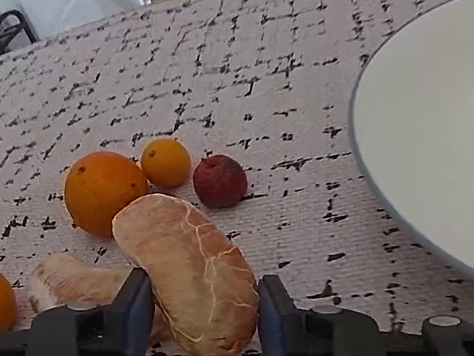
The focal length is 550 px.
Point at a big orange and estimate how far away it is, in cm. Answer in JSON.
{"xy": [102, 182], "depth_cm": 24.7}
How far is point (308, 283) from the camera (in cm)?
19.8
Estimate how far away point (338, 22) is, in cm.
35.2
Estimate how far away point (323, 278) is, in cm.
19.7
